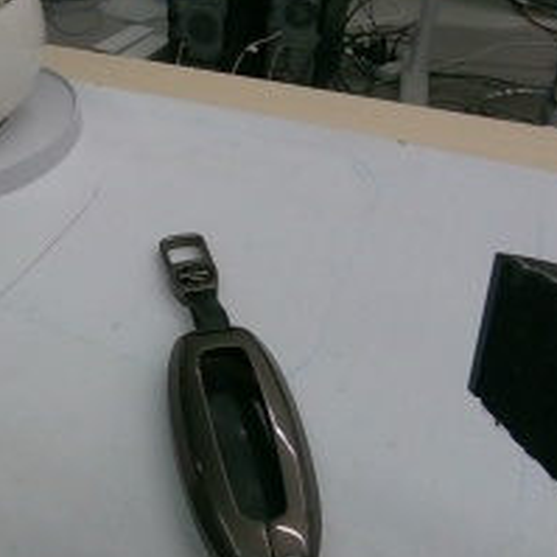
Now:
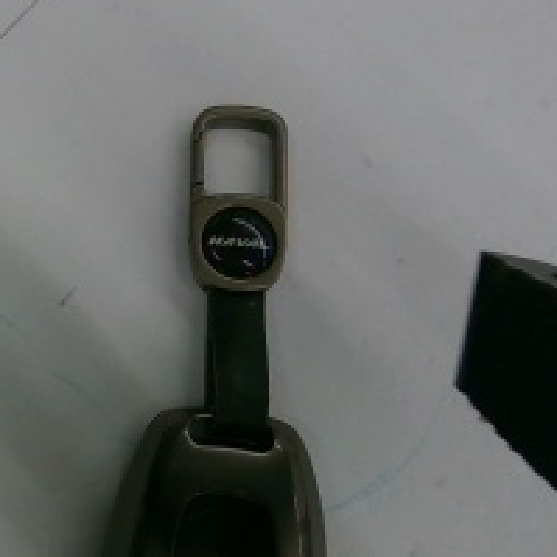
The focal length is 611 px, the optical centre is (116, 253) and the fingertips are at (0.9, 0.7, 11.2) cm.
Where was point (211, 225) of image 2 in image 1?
[180, 271]
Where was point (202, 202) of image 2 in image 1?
[173, 267]
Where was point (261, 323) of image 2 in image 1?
[216, 301]
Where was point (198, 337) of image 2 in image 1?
[189, 323]
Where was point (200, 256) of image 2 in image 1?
[178, 283]
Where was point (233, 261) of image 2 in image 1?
[195, 279]
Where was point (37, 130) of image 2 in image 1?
[84, 266]
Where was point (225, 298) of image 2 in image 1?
[195, 295]
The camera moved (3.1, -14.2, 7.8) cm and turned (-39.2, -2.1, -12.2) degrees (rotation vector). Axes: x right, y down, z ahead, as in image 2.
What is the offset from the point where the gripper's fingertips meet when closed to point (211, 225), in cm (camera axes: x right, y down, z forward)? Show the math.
Match in image 1: (180, 271)
Lens distortion: small
With the camera's turn undone = (180, 271) rotated by (39.2, 2.1, 12.2) degrees = (269, -191)
Disparity in y = -191 - 225 = -416 px
Pixels from centre = -191 - 253 = -444 px
Depth = (focal length * move down - pixels from centre * move ahead) / disparity = (611 * (-14.2) - (-444) * 7.8) / (-416) = (-8676.2 - (-3463.2)) / (-416) = -5213 / (-416) = 12.5 cm
Right of the camera = (x - centre x) * depth / focal length = (211 - 116) * 12.5 / 611 = 1.9 cm
Down from the camera = (y - centre y) * depth / focal length = (225 - 253) * 12.5 / 611 = -0.6 cm
From the fingertips = (right, down, depth) - fingertips = (1.9, -0.6, 12.5) - (0.9, 0.7, 11.2) = (1.0, -1.3, 1.3) cm
Between the fingers? no
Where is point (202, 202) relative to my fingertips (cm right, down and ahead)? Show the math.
Match in image 1: (173, 267)
Lens distortion: small
With the camera's turn undone = (173, 267) rotated by (39.2, 2.1, 12.2) degrees = (263, -199)
Disparity in y = -199 - 202 = -401 px
Pixels from centre = -199 - 253 = -452 px
Depth = (focal length * move down - pixels from centre * move ahead) / disparity = (611 * (-14.2) - (-452) * 7.8) / (-401) = (-8676.2 - (-3525.6)) / (-401) = -5150.6 / (-401) = 12.8 cm
Right of the camera = (x - centre x) * depth / focal length = (202 - 116) * 12.8 / 611 = 1.8 cm
Down from the camera = (y - centre y) * depth / focal length = (202 - 253) * 12.8 / 611 = -1.1 cm
From the fingertips = (right, down, depth) - fingertips = (1.8, -1.1, 12.8) - (0.9, 0.7, 11.2) = (0.9, -1.8, 1.6) cm
Between the fingers? no
